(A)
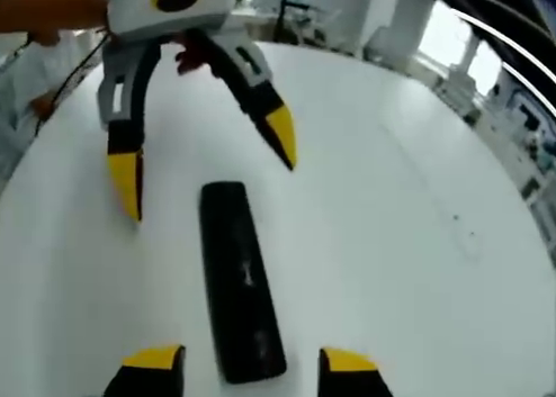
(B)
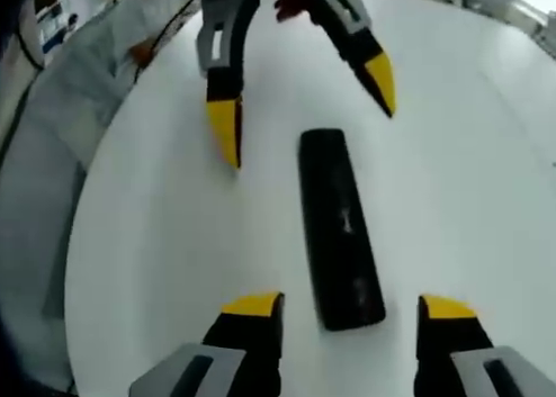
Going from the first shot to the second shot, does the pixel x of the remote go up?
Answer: Yes.
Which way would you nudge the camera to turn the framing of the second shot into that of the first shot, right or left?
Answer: Right.
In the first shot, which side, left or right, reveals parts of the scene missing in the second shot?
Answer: Right.
